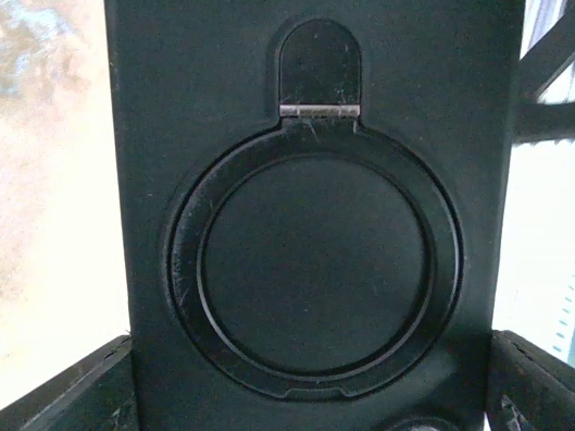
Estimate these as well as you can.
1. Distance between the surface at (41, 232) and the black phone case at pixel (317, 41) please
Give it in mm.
Roughly 158 mm in a straight line.
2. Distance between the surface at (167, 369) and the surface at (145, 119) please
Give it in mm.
Roughly 49 mm in a straight line.
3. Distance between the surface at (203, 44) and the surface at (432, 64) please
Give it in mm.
Roughly 40 mm in a straight line.
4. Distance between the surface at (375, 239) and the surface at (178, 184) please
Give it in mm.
Roughly 38 mm in a straight line.
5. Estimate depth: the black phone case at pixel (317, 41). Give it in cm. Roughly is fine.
Looks like 7 cm.
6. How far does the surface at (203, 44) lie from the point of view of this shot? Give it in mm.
I'd say 73 mm.
